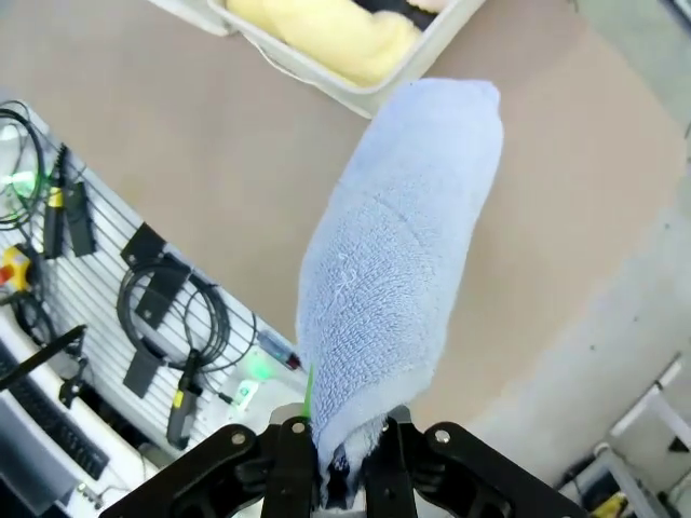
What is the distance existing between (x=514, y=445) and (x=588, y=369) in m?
0.481

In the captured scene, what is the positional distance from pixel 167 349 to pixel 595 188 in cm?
78.4

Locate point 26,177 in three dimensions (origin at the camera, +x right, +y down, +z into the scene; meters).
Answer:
(-0.693, -0.195, 0.628)

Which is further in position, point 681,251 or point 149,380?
point 681,251

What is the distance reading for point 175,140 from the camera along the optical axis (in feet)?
1.550

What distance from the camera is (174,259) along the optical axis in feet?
2.178

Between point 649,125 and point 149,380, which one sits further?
point 149,380

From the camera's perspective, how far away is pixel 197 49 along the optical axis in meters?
0.439

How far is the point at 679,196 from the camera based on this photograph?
1.205 metres

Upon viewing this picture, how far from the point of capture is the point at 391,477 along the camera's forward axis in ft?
0.276

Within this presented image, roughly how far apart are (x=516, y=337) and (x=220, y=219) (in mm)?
422

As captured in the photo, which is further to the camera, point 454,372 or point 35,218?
point 35,218

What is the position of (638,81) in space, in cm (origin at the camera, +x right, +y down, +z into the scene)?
(40.1, -25.4, 38.1)

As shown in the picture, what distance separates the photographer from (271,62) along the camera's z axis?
412 millimetres

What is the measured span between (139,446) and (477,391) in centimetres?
78.5

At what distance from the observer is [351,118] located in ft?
1.455

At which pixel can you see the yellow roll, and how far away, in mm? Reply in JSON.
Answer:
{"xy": [324, 31], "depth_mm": 333}

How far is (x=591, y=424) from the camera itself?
4.864 ft
